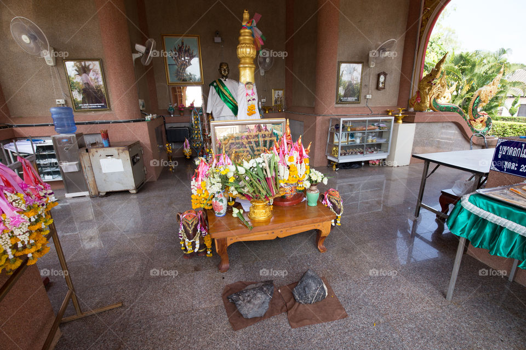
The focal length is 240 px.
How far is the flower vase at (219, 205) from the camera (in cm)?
255.7
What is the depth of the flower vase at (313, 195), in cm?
284.4
